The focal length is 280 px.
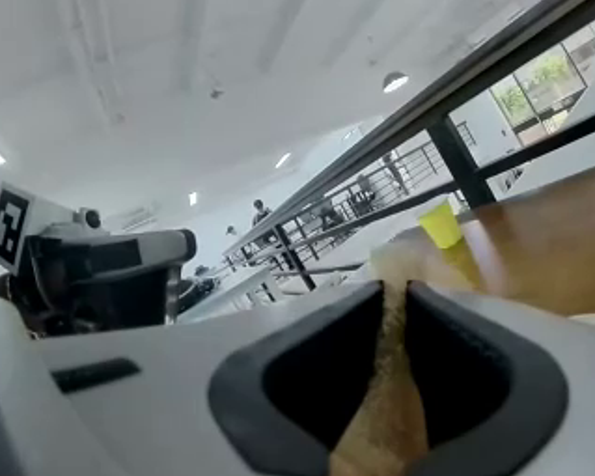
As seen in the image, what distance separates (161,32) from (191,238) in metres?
4.008

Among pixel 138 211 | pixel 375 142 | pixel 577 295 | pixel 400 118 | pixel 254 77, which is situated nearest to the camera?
pixel 577 295

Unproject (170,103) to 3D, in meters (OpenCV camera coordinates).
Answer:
(-2.144, -1.960, 4.256)

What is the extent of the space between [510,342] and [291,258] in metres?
1.945

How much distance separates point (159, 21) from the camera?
2773 millimetres

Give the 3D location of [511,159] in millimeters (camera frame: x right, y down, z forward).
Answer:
(443, -142, 457)

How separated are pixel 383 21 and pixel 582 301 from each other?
5420mm

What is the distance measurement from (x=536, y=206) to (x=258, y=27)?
4369 millimetres

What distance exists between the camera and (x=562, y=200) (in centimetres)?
28.9

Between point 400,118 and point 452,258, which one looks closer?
point 452,258

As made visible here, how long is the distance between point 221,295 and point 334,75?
4785 millimetres

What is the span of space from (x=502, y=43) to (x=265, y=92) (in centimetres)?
502.8

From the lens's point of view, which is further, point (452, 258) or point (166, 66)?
point (166, 66)

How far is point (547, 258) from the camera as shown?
9.15 inches

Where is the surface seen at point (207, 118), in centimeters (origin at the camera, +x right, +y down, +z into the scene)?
(-164.2, -193.9, 473.1)

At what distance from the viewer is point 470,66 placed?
0.398m

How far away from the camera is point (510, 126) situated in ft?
16.431

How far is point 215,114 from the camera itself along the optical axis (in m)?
4.721

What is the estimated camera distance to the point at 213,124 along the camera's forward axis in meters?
4.867

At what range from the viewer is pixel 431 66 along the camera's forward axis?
5.003 meters

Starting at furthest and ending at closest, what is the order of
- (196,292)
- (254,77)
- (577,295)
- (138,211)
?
1. (138,211)
2. (254,77)
3. (196,292)
4. (577,295)

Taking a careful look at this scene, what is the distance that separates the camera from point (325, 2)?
3.213 m

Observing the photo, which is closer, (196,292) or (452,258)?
(452,258)
